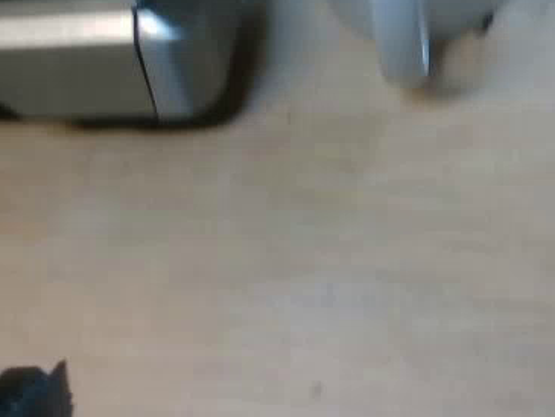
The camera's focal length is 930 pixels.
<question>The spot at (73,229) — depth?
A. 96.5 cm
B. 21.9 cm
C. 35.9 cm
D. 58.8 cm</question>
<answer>C. 35.9 cm</answer>
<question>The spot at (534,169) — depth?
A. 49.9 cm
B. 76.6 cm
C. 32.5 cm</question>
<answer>C. 32.5 cm</answer>
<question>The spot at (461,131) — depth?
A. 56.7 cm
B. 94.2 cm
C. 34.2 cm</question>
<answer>C. 34.2 cm</answer>
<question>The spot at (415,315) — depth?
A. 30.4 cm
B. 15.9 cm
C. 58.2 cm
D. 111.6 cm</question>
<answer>A. 30.4 cm</answer>
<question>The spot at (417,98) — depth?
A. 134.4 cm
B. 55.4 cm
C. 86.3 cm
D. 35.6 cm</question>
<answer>D. 35.6 cm</answer>
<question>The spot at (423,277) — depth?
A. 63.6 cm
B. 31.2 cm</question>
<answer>B. 31.2 cm</answer>
